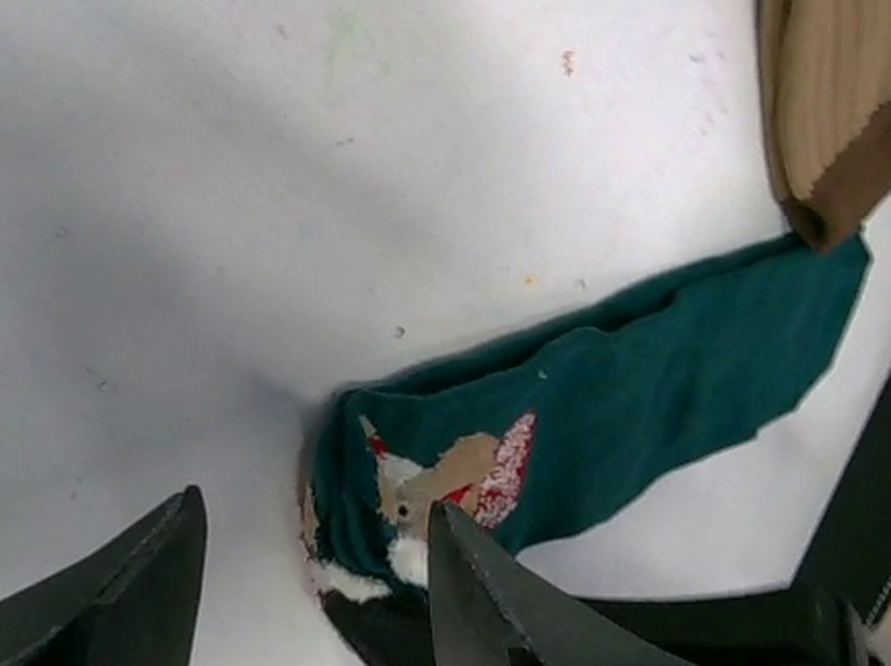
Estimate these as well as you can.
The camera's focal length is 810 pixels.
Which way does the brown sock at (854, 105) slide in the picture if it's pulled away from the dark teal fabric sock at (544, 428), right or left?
right
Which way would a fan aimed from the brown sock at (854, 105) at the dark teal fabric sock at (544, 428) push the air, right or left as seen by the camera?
left
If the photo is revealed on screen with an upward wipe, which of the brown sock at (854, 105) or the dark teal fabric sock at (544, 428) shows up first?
the dark teal fabric sock
